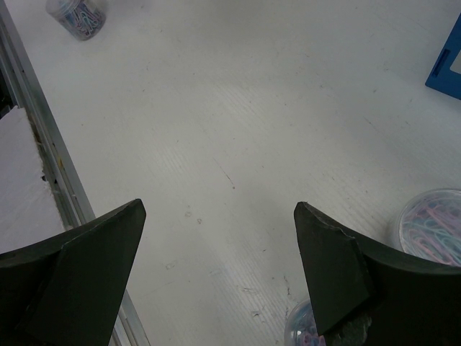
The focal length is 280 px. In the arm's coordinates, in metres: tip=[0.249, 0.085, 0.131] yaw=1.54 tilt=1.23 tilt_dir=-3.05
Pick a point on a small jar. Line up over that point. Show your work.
Small jar: at (79, 16)
Spot straight below the gripper: (267, 234)
Error right in the picture ≈ -0.256 m
Error up in the picture ≈ 0.316 m
Picture right, in the arm's axes = (cos(yaw), sin(yaw)) = (cos(1.54), sin(1.54)) = (0.031, 1.000)
Picture up, in the arm's axes = (-sin(yaw), cos(yaw)) = (-1.000, 0.031)
Move = error right × picture right + error up × picture up = -0.256 × (0.031, 1.000) + 0.316 × (-1.000, 0.031) = (-0.324, -0.246) m
Target = tip + move = (0.249, 0.085) + (-0.324, -0.246) = (-0.075, -0.161) m
Length of the move = √((-0.324)² + (-0.246)²) = 0.407 m
Already lined up (within 0.02 m)? 0.407 ≥ 0.02, so no
